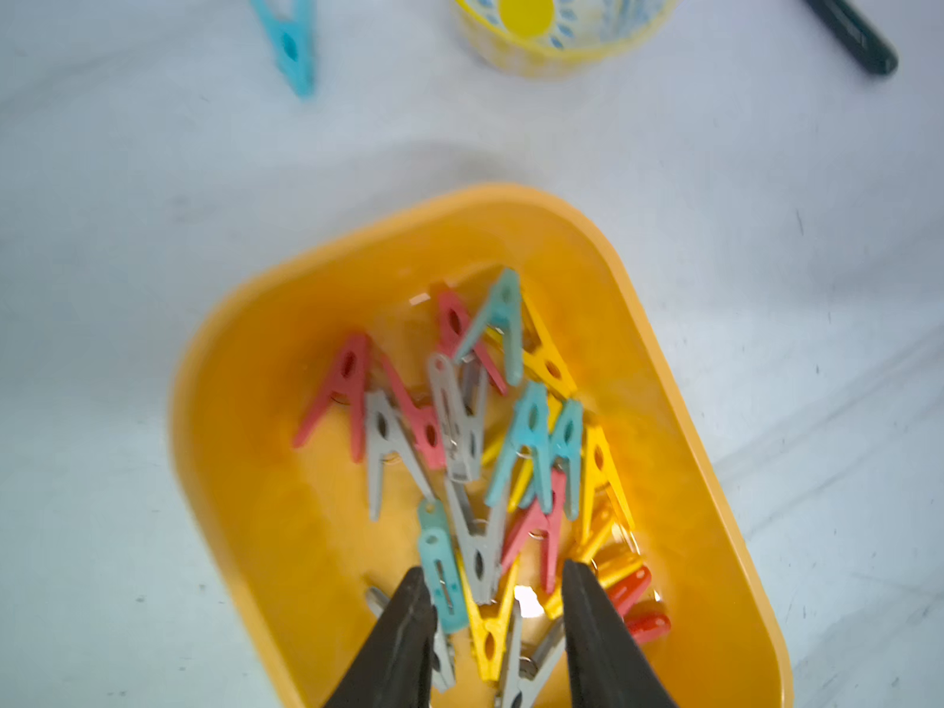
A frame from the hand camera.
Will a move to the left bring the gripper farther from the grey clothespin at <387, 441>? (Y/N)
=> N
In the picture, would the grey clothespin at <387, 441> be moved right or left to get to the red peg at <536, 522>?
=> Right
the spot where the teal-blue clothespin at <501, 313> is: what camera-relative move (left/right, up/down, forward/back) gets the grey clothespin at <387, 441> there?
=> Right 4.9 centimetres; up 5.1 centimetres; back 0.2 centimetres
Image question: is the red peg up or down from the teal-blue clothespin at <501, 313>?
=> Down
